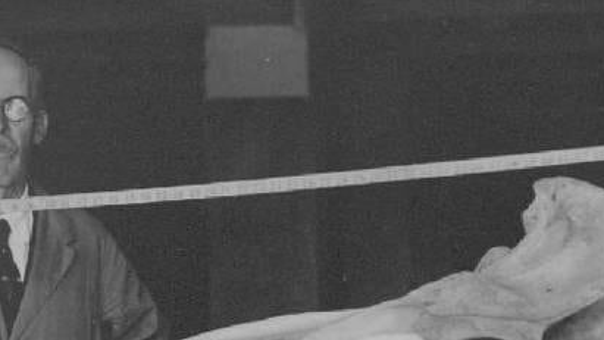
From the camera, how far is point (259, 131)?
2.47 metres

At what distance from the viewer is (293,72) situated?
98.0 inches

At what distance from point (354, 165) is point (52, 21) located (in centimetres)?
68

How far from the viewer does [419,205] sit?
8.17ft

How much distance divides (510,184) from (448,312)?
1.81 ft

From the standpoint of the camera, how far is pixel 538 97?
2.51m

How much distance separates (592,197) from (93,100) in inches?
40.0

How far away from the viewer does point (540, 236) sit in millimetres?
2106

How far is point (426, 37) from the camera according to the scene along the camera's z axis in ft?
8.23

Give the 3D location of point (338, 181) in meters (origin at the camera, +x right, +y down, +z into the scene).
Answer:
(0.07, 0.02, 2.47)

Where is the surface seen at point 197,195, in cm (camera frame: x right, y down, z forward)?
(-21, 5, 246)

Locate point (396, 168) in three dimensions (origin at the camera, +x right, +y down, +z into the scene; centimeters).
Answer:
(19, 0, 248)

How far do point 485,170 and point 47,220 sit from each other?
890 millimetres

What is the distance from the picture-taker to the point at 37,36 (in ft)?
8.12

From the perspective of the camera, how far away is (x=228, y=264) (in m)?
2.47

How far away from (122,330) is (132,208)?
250 mm

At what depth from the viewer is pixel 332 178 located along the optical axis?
8.10 feet

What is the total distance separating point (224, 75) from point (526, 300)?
0.83 metres
